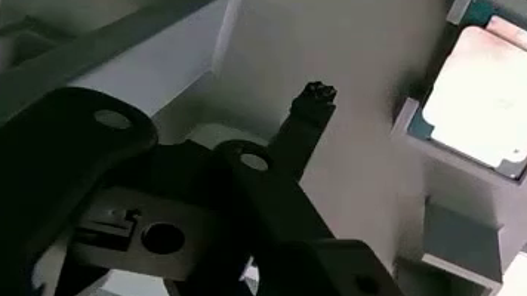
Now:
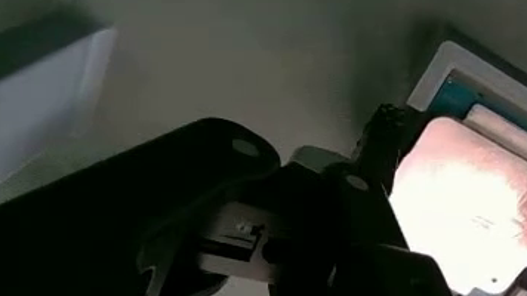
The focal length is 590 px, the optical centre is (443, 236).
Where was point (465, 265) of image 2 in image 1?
[493, 141]
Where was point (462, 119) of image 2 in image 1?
[485, 27]
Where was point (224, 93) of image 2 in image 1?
[316, 29]
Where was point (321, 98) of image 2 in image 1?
[385, 26]
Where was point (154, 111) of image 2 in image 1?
[267, 47]
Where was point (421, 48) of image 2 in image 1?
out of view
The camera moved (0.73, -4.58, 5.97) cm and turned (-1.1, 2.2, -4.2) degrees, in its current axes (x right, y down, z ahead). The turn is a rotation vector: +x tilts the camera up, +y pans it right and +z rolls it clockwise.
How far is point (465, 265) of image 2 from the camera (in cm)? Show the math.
In image 1: (493, 141)
Lens distortion: small
Without the rotation = (493, 141) rotated by (1.1, -2.2, 4.2) degrees = (478, 133)
Shift in y = 133 - 265 = -132 px
Pixels from centre = 133 - 236 = -103 px
Depth = (focal length * move down - pixels from centre * move ahead) / shift = (590 * (-4.58) - (-103) * 5.97) / (-132) = (-2702.2 - (-614.91)) / (-132) = -2087.29 / (-132) = 15.8 cm
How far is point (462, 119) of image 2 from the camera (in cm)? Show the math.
In image 1: (485, 27)
Lens distortion: small
Without the rotation = (485, 27) rotated by (1.1, -2.2, 4.2) degrees = (478, 18)
Shift in y = 18 - 119 = -101 px
Pixels from centre = 18 - 236 = -218 px
Depth = (focal length * move down - pixels from centre * move ahead) / shift = (590 * (-4.58) - (-218) * 5.97) / (-101) = (-2702.2 - (-1301.46)) / (-101) = -1400.74 / (-101) = 13.9 cm
